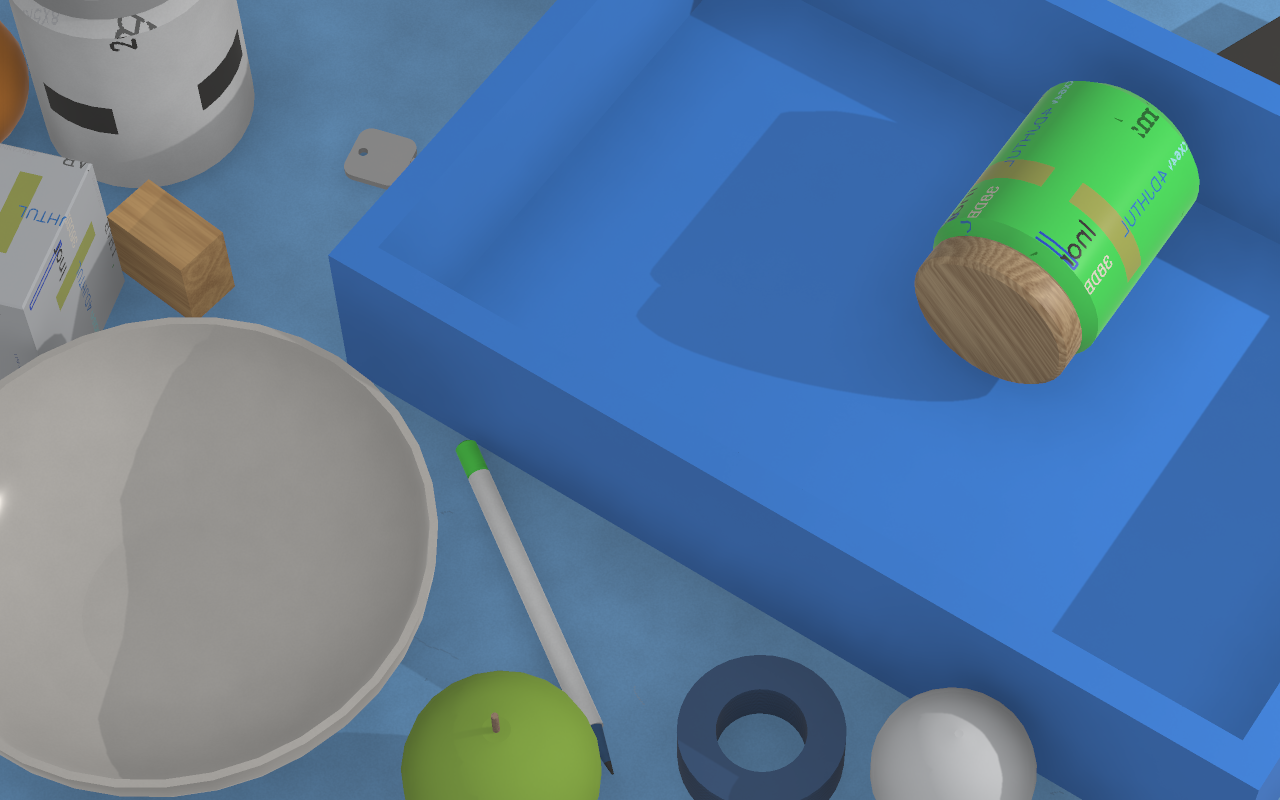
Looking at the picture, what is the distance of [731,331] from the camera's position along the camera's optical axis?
1.173 metres

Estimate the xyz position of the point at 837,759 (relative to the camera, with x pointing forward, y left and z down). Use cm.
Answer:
(105.7, -6.8, 12.4)

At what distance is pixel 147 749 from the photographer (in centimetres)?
107.4

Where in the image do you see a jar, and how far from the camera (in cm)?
(1057,231), 111.0 cm

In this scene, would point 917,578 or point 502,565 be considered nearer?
point 917,578

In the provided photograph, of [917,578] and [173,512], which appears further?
[173,512]

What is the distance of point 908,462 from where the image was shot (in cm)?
114.0

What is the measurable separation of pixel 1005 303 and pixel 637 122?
193mm

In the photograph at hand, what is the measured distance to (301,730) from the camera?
3.500ft

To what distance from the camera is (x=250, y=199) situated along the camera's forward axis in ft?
3.984

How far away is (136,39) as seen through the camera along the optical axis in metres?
1.135

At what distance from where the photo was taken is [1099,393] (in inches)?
45.47

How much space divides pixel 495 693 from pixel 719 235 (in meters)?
0.249

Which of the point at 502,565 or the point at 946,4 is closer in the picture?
the point at 502,565

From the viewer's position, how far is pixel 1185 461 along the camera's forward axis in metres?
1.138

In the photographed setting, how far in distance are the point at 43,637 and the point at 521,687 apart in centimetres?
19.0

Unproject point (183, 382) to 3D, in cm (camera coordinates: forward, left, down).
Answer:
(113.5, 17.0, -0.7)

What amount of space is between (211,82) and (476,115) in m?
0.113
